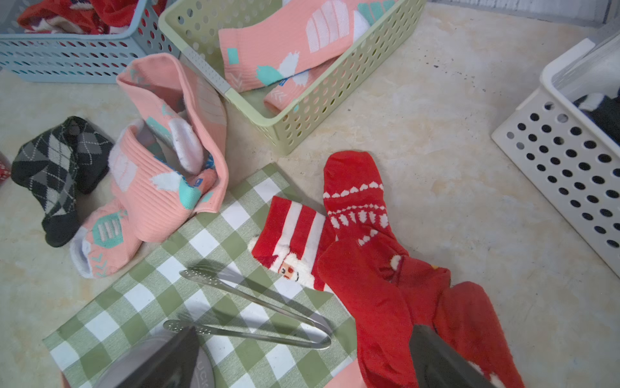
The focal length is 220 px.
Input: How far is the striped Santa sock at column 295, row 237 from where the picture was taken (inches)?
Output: 9.4 inches.
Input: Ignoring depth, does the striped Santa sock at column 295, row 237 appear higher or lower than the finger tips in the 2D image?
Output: In the 2D image, the striped Santa sock at column 295, row 237 appears higher than the finger tips.
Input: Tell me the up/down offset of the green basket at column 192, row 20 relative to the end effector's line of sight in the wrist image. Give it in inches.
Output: 6.4 inches up in the wrist view.
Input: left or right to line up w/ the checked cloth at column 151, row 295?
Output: I'd say left.
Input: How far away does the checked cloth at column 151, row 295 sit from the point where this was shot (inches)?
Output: Approximately 10.0 inches.
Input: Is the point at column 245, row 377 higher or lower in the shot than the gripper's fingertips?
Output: The point at column 245, row 377 is lower in the shot.
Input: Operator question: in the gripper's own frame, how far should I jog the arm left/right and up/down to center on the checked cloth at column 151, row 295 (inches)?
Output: It's 7.2 inches left and 4.4 inches down in the gripper's frame.
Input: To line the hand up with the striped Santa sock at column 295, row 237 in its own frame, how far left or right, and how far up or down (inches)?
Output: Move 0.5 inches left and 1.9 inches down.
